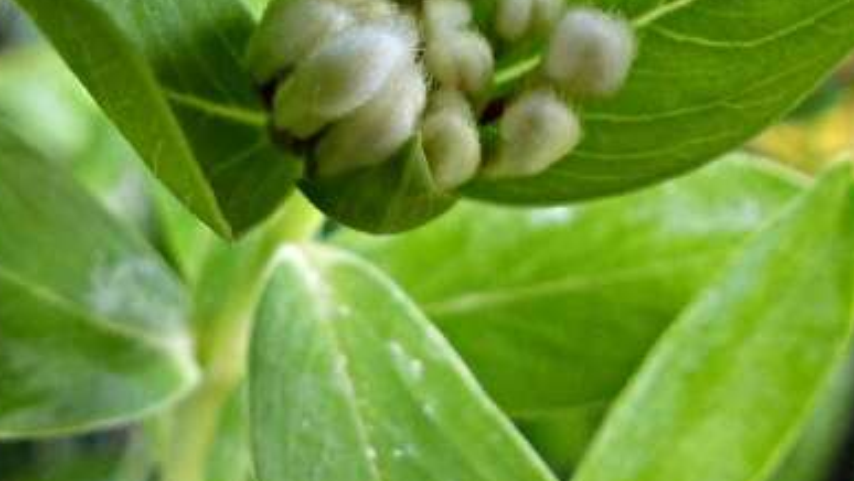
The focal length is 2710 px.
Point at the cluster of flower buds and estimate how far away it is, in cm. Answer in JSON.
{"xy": [433, 45], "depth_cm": 13.3}
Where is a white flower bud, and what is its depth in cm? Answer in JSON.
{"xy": [340, 76], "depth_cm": 12.8}
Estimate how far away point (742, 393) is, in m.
0.16
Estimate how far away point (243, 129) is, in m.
0.14
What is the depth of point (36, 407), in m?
0.15
